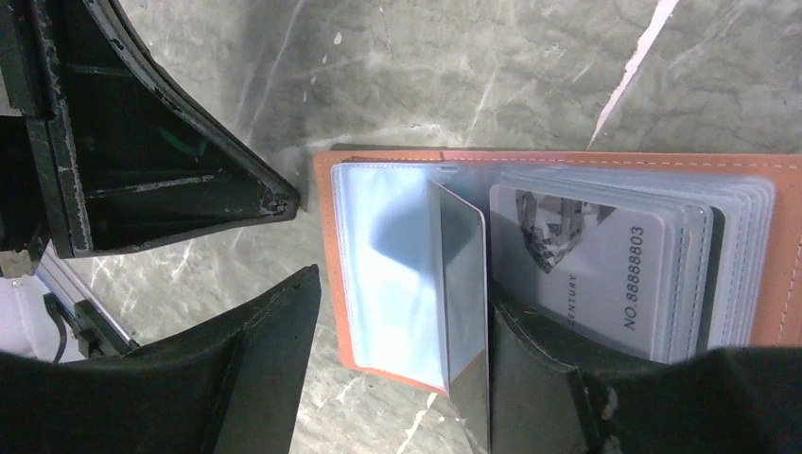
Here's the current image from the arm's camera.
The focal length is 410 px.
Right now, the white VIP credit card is 68 mm from the gripper tips.
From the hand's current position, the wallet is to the right.
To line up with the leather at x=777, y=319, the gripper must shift right.
